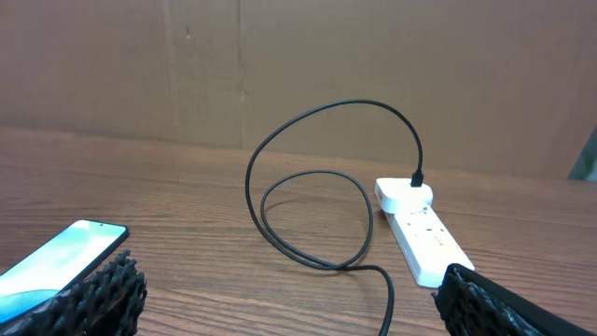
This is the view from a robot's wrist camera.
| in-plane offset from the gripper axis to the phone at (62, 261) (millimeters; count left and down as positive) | (252, 156) |
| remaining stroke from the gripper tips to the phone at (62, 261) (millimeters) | 178 |
